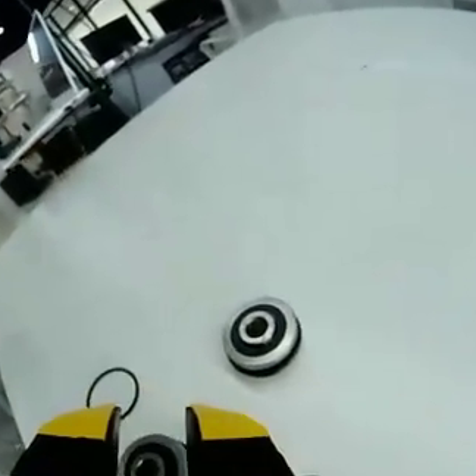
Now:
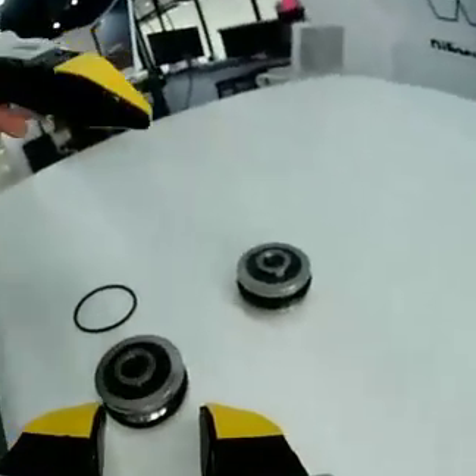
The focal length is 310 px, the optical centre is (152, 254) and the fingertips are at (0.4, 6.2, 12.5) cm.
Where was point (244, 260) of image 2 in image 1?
[229, 333]
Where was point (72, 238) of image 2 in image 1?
[65, 313]
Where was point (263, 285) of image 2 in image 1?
[254, 358]
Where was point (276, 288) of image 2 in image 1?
[268, 357]
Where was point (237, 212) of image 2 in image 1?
[212, 247]
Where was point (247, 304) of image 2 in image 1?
[243, 375]
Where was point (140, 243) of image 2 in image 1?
[128, 310]
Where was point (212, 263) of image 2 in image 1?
[199, 326]
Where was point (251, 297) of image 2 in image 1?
[246, 370]
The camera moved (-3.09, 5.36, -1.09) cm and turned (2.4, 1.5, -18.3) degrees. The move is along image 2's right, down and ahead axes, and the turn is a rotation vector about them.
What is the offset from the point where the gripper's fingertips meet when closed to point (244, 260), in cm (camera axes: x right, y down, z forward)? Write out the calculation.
In image 1: (229, 333)
Lens distortion: small
With the camera's turn undone = (229, 333) rotated by (-2.4, -1.5, 18.3) degrees = (191, 366)
Disparity in y = 366 - 260 = 106 px
Pixels from centre = 366 - 254 = 112 px
Depth = (focal length · move down - pixels from centre · move ahead) / disparity = (310 · 5.36 - 112 · (-1.09)) / 106 = (1661.6 - (-122.08)) / 106 = 1783.68 / 106 = 16.8 cm
Right of the camera = (x - centre x) · depth / focal length = (244 - 152) · 16.8 / 310 = 5.0 cm
Down from the camera = (y - centre y) · depth / focal length = (260 - 254) · 16.8 / 310 = 0.3 cm
From the fingertips = (right, down, depth) - fingertips = (5.0, 0.3, 16.8) - (0.4, 6.2, 12.5) = (4.6, -5.9, 4.3) cm
Between the fingers? no
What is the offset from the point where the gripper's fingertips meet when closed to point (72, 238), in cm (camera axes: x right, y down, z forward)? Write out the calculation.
In image 1: (65, 313)
Lens distortion: small
With the camera's turn undone = (65, 313) rotated by (-2.4, -1.5, 18.3) degrees = (39, 295)
Disparity in y = 295 - 238 = 57 px
Pixels from centre = 295 - 254 = 41 px
Depth = (focal length · move down - pixels from centre · move ahead) / disparity = (310 · 5.36 - 41 · (-1.09)) / 57 = (1661.6 - (-44.69)) / 57 = 1706.29 / 57 = 29.9 cm
Right of the camera = (x - centre x) · depth / focal length = (72 - 152) · 29.9 / 310 = -7.7 cm
Down from the camera = (y - centre y) · depth / focal length = (238 - 254) · 29.9 / 310 = -1.5 cm
From the fingertips = (right, down, depth) - fingertips = (-7.7, -1.5, 29.9) - (0.4, 6.2, 12.5) = (-8.1, -7.7, 17.4) cm
Between the fingers? no
